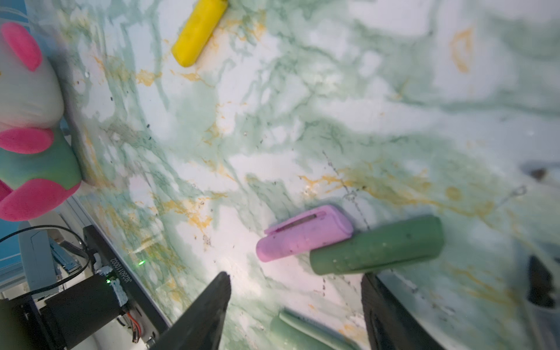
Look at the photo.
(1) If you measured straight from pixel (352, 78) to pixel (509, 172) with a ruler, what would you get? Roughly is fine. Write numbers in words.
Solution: six centimetres
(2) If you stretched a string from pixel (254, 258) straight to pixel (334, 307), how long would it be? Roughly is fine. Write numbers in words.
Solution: six centimetres
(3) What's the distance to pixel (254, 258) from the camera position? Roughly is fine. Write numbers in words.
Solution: thirteen centimetres
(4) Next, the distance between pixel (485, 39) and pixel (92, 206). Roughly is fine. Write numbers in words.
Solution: forty-one centimetres
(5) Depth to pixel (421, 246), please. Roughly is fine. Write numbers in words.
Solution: seven centimetres
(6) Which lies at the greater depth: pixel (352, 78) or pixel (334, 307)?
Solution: pixel (334, 307)
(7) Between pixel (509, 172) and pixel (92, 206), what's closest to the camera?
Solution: pixel (509, 172)
